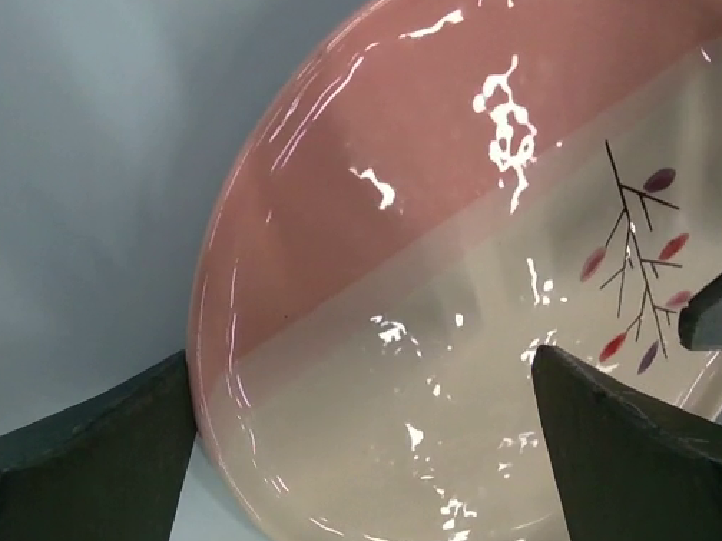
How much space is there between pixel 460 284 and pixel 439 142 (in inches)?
1.63

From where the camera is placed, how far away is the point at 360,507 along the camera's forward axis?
168 millimetres

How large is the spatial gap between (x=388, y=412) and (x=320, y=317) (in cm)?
4.0

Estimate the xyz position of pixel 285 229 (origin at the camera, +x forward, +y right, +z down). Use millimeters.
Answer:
(133, -18, -10)

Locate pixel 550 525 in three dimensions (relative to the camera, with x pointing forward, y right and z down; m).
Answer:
(0.208, 0.073, 0.098)

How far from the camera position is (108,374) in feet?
0.445

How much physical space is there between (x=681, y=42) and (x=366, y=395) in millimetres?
137

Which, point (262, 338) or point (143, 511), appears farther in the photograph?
point (262, 338)

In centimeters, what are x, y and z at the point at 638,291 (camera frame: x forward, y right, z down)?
(19.2, 9.7, 0.7)

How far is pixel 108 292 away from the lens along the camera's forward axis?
0.133m

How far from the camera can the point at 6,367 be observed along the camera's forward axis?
12.6cm

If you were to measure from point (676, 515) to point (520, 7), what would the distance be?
0.119 metres

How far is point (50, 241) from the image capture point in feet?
0.415

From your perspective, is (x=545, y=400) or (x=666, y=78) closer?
(x=545, y=400)

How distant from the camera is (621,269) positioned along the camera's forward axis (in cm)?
18.5

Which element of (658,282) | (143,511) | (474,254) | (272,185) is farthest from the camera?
(658,282)

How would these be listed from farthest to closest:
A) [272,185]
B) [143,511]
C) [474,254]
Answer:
[474,254] > [272,185] > [143,511]

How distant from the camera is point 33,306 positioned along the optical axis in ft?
0.414

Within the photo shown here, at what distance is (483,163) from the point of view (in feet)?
0.502

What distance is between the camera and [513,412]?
18.6 cm

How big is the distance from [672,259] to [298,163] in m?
0.140

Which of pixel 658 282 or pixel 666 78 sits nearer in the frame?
pixel 666 78

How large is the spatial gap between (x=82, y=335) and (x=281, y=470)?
0.062 meters
